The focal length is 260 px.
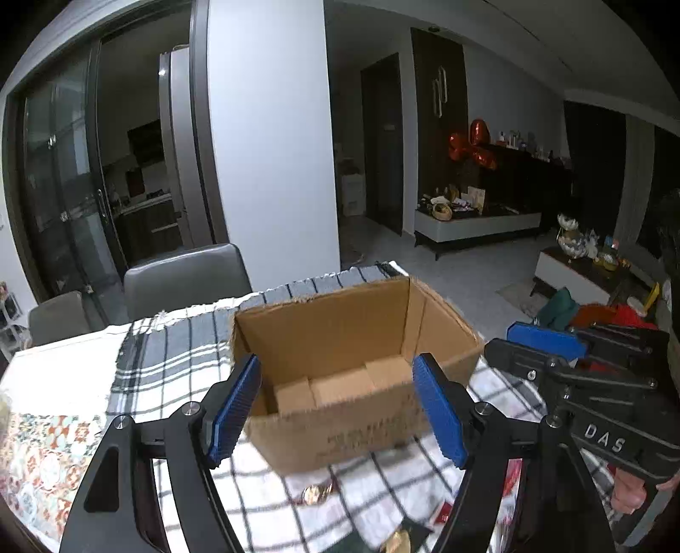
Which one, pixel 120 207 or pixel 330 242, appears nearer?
pixel 330 242

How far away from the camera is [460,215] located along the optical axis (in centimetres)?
217.3

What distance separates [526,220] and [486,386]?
3.173 m

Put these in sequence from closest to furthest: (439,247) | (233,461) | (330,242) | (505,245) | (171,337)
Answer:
(233,461), (171,337), (330,242), (439,247), (505,245)

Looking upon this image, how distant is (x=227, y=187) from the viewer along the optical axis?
3.699 ft

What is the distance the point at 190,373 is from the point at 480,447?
0.461 meters

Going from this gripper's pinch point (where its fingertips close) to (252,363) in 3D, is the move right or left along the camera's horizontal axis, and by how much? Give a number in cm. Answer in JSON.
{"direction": "left", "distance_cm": 3.7}

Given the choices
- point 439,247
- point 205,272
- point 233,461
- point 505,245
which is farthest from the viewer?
point 505,245

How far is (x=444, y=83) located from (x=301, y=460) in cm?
277.6

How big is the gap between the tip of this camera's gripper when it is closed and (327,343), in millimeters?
218

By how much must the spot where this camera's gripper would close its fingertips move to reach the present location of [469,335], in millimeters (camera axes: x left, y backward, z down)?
(-135, -107, 12)

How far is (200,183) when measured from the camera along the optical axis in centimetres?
112.2

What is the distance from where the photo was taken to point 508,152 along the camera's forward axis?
2.200 metres

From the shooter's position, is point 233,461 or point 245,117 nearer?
point 233,461

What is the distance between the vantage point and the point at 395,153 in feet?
8.301

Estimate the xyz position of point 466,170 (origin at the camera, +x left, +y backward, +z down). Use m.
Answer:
(-1.328, -2.254, -1.223)

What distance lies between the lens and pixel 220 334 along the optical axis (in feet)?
1.582

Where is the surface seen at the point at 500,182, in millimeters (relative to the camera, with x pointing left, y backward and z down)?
(-1867, -2369, -1219)

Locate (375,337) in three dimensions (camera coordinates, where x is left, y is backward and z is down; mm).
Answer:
(-55, -368, 69)

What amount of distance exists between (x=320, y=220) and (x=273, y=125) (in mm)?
572

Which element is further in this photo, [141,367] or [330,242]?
[330,242]

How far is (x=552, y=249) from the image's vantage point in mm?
1521

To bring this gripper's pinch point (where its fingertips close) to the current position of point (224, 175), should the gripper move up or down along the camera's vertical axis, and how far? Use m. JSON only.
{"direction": "up", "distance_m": 0.582}

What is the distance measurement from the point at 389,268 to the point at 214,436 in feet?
2.087

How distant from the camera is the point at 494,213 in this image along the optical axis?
2.319 metres

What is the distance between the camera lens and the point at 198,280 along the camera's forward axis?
0.604m

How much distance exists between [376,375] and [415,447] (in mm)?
129
